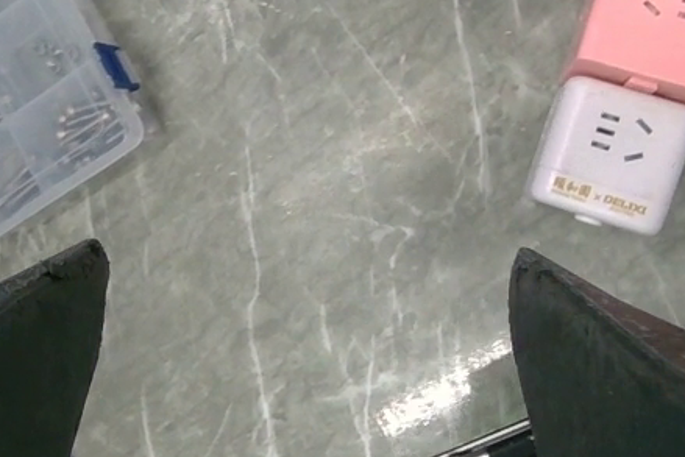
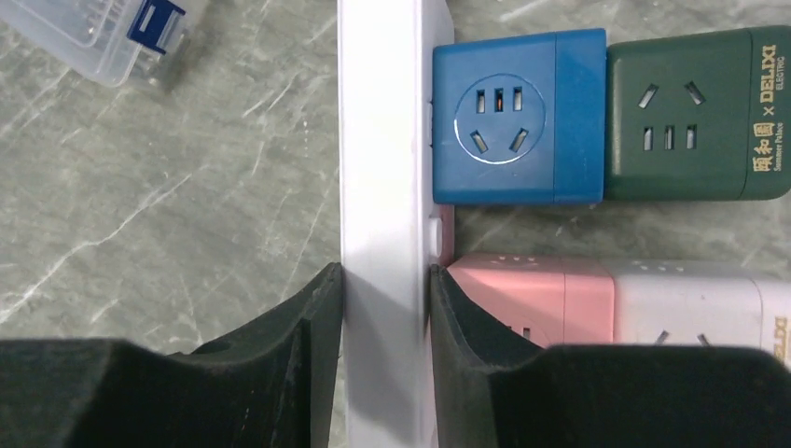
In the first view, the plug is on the right.
